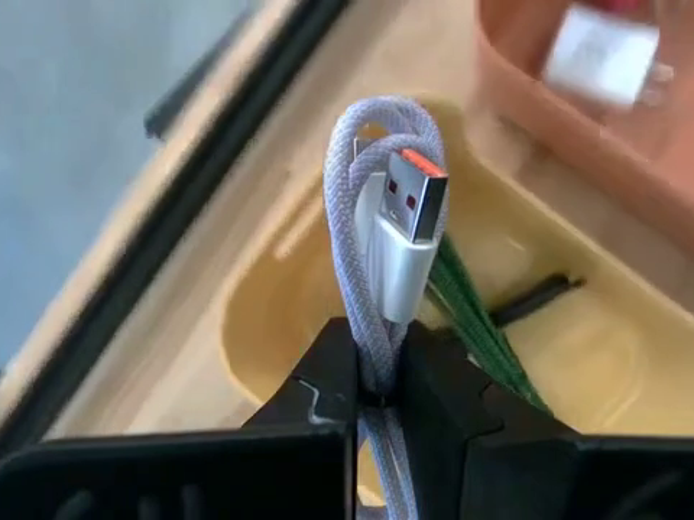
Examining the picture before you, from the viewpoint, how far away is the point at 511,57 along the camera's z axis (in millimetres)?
242

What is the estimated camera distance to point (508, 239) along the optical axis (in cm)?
25.2

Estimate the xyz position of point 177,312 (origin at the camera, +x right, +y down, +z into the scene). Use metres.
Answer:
(-0.101, 0.031, 0.278)

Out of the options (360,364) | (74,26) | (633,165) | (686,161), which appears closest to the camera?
(360,364)

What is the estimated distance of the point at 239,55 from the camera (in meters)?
0.26

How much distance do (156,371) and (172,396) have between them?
0.058ft

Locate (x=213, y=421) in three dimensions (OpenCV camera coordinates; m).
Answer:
(-0.079, 0.096, 0.276)

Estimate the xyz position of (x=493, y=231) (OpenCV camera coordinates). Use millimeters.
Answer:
(80, -15, 254)

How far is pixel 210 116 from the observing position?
0.26 metres

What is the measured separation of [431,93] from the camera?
0.26 m

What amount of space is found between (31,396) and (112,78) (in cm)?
85.3

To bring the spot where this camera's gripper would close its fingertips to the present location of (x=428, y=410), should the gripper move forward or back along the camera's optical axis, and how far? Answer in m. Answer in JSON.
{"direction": "back", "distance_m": 0.042}

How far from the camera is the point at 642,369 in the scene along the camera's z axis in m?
0.24

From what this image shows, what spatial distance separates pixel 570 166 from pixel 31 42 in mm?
1132

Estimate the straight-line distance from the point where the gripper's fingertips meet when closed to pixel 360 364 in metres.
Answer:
0.03

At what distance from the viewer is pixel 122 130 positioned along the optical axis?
94.9cm

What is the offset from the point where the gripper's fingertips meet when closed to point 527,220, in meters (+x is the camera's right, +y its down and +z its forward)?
(0.074, -0.039, 0.109)

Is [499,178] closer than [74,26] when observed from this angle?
Yes

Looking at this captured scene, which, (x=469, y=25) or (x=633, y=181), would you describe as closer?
(x=633, y=181)

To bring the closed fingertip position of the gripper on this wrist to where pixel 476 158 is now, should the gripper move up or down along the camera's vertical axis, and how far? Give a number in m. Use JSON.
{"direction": "up", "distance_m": 0.065}

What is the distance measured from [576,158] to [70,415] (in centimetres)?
32.2

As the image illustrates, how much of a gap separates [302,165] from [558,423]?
22.9 cm

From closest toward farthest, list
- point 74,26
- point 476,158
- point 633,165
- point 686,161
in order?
point 633,165 → point 476,158 → point 686,161 → point 74,26

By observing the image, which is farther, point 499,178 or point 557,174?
point 557,174

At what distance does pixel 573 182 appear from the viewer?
25.0 centimetres

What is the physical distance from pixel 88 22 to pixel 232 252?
3.108ft

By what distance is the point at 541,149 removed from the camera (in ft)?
0.82
